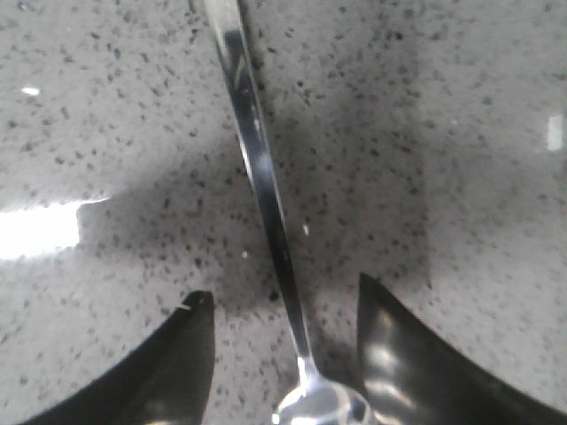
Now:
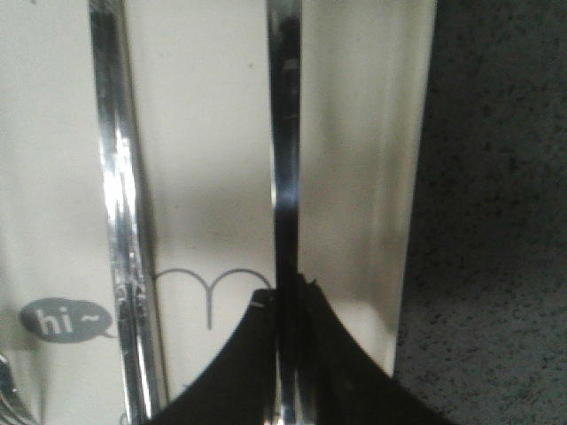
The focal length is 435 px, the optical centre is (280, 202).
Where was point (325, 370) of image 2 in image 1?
on the gripper
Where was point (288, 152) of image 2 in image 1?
moved
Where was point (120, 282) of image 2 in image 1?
out of view
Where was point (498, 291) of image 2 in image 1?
out of view
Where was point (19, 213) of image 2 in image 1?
out of view
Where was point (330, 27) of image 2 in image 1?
out of view
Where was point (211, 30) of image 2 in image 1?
out of view
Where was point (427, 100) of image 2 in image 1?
out of view
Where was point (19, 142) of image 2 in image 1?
out of view
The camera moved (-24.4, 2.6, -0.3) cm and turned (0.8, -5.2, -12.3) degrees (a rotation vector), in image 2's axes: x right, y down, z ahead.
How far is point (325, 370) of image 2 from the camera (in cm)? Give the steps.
Same point in image 1: it moves with the camera, so can't triangulate
Depth ≈ 7.6 cm
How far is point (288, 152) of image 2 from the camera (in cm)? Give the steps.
Same point in image 1: it moved, so can't triangulate
Depth ≈ 9.1 cm
